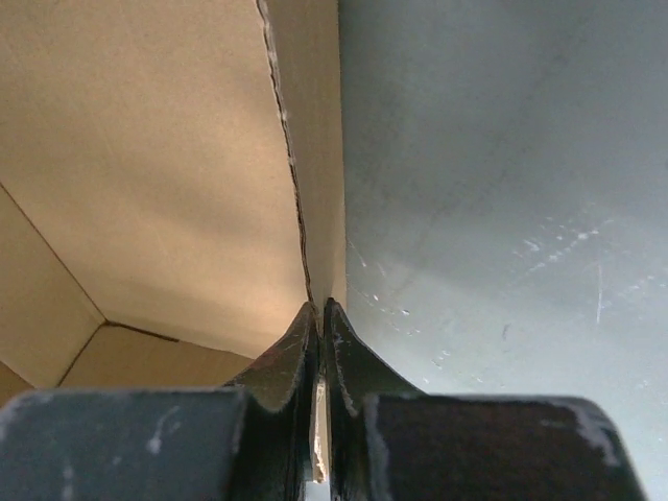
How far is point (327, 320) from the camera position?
0.122m

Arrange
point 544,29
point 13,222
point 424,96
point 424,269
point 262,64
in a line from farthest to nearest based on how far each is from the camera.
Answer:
point 13,222, point 424,269, point 262,64, point 424,96, point 544,29

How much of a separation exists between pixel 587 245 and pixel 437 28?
0.070 metres

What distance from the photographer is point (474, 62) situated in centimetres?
9.8

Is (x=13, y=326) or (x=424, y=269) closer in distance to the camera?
(x=424, y=269)

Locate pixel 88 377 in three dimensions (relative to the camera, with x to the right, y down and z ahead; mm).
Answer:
(-155, 78, 255)

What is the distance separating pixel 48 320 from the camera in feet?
0.788

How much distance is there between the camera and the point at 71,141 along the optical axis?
0.177 metres

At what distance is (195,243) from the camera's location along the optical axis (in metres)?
0.201

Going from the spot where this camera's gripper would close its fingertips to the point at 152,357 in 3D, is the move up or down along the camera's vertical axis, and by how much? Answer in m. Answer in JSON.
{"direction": "down", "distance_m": 0.047}

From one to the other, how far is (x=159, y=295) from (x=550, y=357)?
0.673 feet

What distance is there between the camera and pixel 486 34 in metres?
0.092

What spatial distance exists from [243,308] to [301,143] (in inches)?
5.75

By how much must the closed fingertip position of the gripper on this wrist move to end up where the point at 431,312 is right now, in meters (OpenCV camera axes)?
(0.044, 0.004, 0.018)

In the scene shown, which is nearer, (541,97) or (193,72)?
(541,97)

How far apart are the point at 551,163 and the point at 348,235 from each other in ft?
0.270

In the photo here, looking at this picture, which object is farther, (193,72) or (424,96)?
(193,72)

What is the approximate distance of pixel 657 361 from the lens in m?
0.121

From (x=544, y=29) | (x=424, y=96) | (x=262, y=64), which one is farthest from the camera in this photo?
(x=262, y=64)

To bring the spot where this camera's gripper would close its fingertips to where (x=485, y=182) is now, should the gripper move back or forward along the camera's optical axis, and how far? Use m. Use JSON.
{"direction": "back", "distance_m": 0.033}

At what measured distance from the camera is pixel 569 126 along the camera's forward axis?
95 mm

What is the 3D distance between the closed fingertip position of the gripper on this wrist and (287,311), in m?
0.073

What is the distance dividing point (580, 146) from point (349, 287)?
4.49 inches

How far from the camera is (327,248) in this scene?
0.442 feet

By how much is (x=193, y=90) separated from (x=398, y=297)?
0.113 meters

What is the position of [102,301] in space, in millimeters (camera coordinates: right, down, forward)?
(-149, 30, 262)

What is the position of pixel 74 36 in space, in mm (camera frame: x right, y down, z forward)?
(-92, -77, 144)
